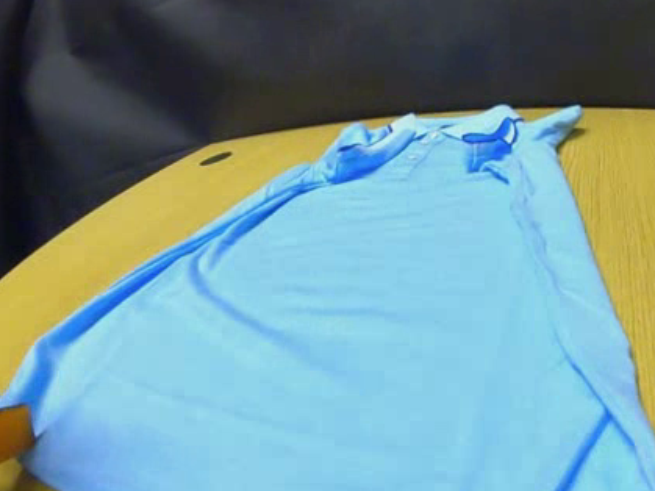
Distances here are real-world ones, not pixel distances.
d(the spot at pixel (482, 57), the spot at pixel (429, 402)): 62.8 centimeters
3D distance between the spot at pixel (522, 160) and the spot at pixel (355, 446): 33.5 centimeters
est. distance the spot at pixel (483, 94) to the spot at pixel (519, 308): 55.6 centimeters
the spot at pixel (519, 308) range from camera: 23.9 centimeters
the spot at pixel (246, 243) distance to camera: 41.9 centimeters
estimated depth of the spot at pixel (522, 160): 42.0 centimeters
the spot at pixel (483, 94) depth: 69.6 centimeters
